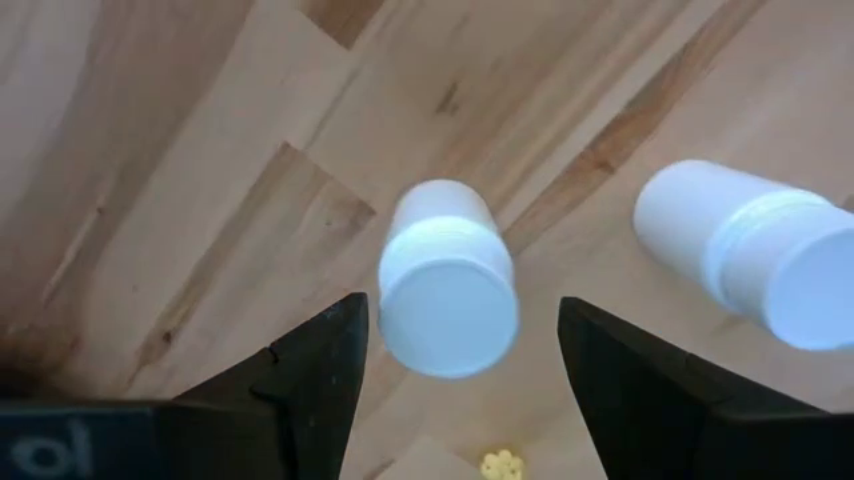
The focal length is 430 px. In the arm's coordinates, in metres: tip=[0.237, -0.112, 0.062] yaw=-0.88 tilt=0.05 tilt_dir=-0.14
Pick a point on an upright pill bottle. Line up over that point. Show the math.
Upright pill bottle: at (447, 296)
Spot straight below the gripper: (470, 319)
Error right in the image ≈ -0.007 m
Error up in the image ≈ 0.011 m
Image right, in the arm's axes = (cos(yaw), sin(yaw)) = (cos(-0.88), sin(-0.88)) = (0.637, -0.771)
Image up, in the arm's axes = (-sin(yaw), cos(yaw)) = (0.771, 0.637)
Move = error right × image right + error up × image up = -0.007 × (0.637, -0.771) + 0.011 × (0.771, 0.637) = (0.004, 0.012) m
New position = tip + move = (0.237, -0.112) + (0.004, 0.012) = (0.241, -0.100) m
Distance to move = √(0.004² + 0.012²) = 0.013 m
Already lined up (within 0.02 m)? 0.013 < 0.02, so yes
